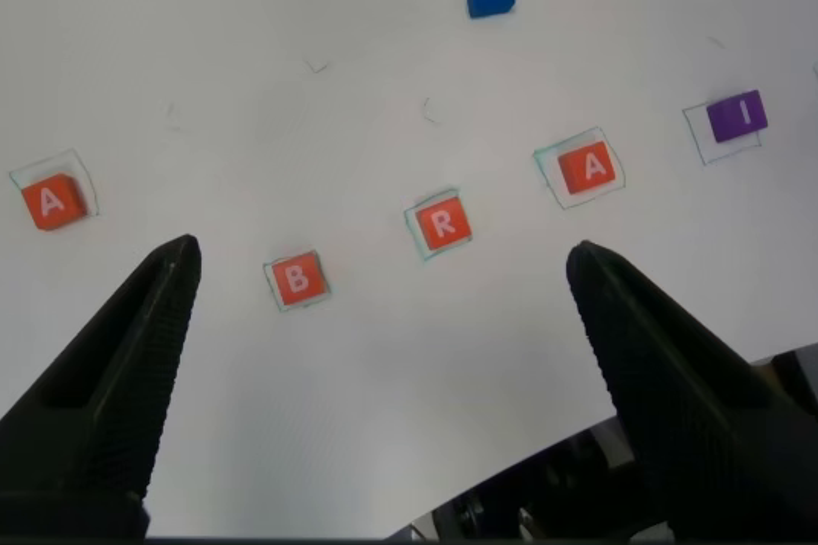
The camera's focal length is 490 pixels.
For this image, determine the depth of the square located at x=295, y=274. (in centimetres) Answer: 34.1
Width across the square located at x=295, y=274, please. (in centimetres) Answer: 3.6
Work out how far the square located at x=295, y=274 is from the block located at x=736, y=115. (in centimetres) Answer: 34.3
